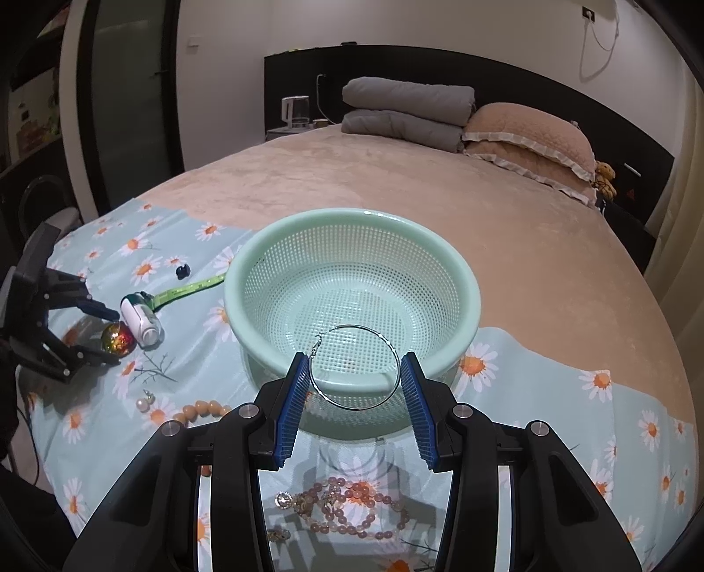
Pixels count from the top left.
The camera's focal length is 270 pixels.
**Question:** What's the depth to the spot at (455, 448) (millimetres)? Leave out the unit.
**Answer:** 62

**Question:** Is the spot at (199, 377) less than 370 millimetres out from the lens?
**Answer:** yes

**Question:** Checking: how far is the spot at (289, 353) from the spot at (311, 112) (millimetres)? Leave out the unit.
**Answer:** 1894

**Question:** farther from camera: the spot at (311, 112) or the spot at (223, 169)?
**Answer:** spot at (311, 112)

